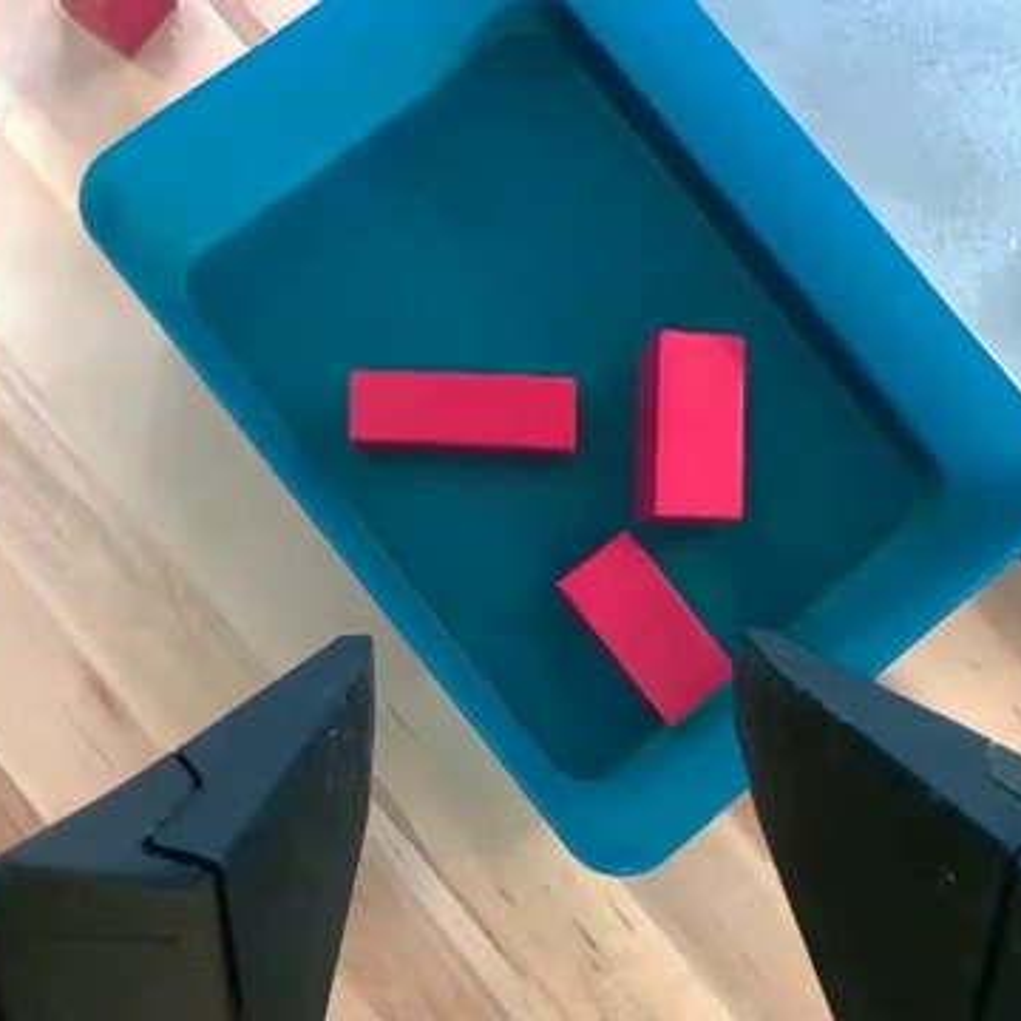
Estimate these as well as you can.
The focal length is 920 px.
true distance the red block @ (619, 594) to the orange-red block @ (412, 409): 9.2 centimeters
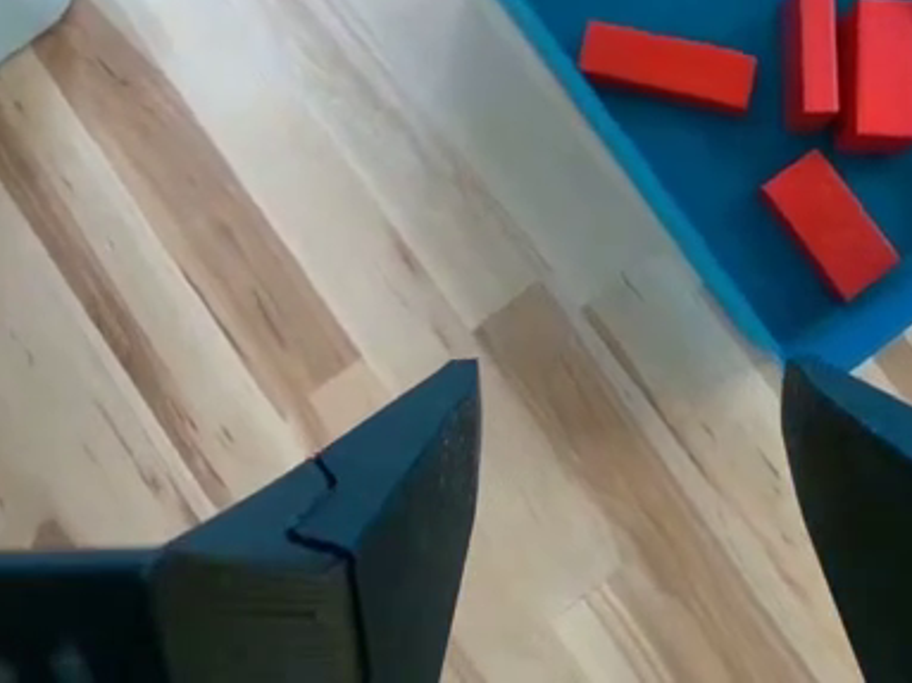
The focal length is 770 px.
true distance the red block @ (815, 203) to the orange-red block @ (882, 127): 4.1 centimeters
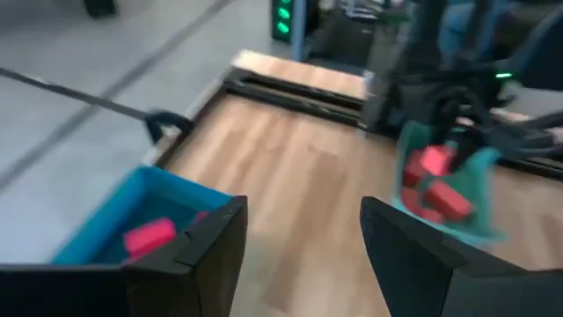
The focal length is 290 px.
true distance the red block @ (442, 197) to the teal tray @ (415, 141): 10.9 centimeters
